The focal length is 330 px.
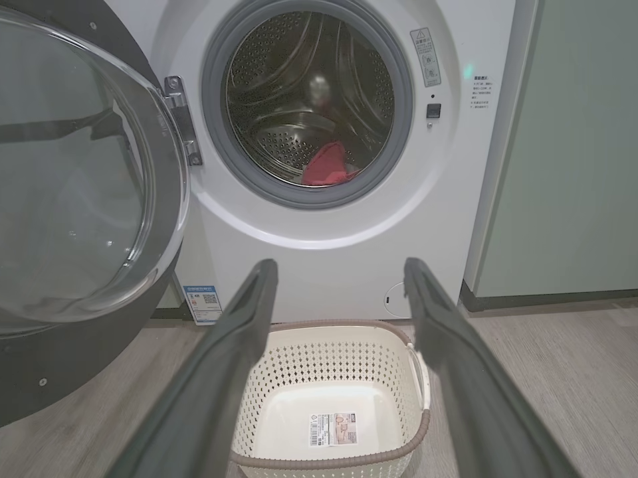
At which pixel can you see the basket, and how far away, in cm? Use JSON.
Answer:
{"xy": [332, 358], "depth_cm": 62.5}

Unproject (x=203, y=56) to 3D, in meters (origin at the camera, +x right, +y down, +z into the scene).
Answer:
(-0.170, -0.272, 0.486)

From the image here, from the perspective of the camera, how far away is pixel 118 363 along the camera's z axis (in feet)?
2.523

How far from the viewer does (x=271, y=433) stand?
57.6cm

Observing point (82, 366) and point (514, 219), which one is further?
point (514, 219)

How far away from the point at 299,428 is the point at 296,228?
1.181 ft

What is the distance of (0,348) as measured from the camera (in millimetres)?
308

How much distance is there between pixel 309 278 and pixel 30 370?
0.445m

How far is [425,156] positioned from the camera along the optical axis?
54.5 cm

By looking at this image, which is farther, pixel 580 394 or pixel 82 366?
pixel 580 394

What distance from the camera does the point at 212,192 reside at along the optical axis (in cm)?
61.2

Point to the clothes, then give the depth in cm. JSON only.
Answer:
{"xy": [325, 166], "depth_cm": 74.6}

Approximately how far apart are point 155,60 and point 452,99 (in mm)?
449

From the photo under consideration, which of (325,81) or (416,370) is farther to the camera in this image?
(325,81)

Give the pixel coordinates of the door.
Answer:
(40, 172)

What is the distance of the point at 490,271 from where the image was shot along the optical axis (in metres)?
0.659

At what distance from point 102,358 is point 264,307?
426mm

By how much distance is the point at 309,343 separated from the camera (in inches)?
24.13

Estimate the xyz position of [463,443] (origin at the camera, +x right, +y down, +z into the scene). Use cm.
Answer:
(2.7, 3.9, 6.0)

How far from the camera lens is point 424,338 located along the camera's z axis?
82 millimetres
